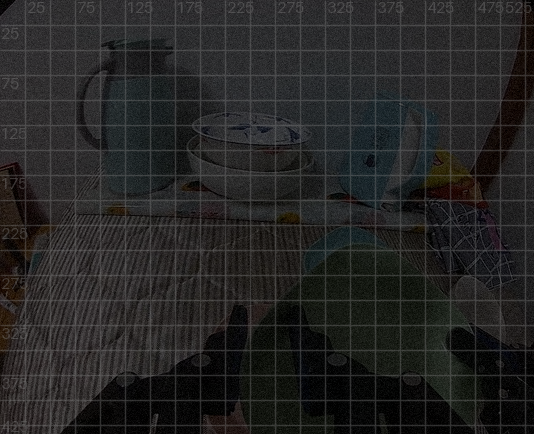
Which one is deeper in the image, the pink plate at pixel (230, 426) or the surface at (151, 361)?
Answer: the surface at (151, 361)
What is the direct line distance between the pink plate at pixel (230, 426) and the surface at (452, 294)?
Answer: 0.285 meters
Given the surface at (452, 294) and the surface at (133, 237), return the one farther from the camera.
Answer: the surface at (133, 237)
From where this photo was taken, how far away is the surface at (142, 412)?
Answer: 0.053 meters
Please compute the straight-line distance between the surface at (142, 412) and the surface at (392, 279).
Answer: 0.153 meters
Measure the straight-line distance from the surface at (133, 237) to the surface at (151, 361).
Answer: 0.168 meters
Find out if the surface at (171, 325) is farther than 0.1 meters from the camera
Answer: yes
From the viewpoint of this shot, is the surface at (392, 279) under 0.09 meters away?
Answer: no
